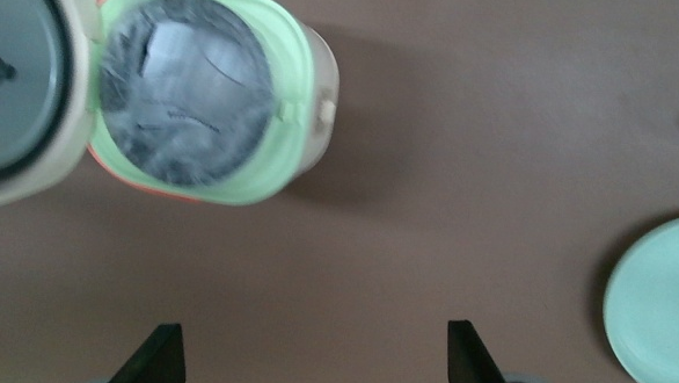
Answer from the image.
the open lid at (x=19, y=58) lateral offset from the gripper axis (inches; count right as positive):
-7.4
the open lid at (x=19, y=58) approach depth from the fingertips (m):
0.124
